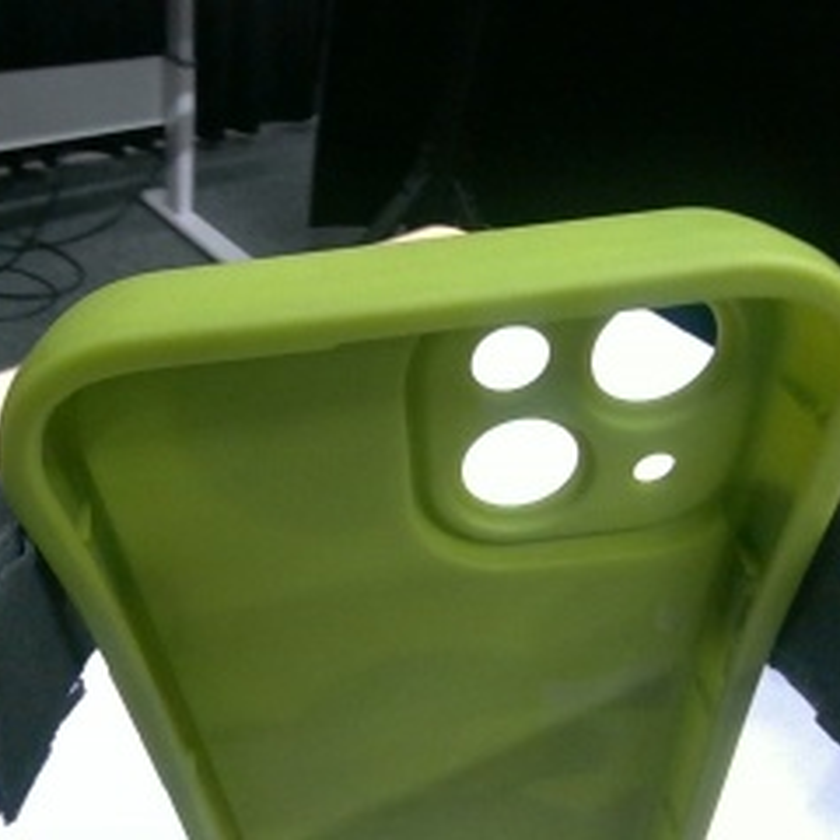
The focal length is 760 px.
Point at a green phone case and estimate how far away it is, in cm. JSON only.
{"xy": [435, 579], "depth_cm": 8.1}
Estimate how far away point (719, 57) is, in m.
1.070
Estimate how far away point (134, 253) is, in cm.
184.0
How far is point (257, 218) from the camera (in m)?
2.074
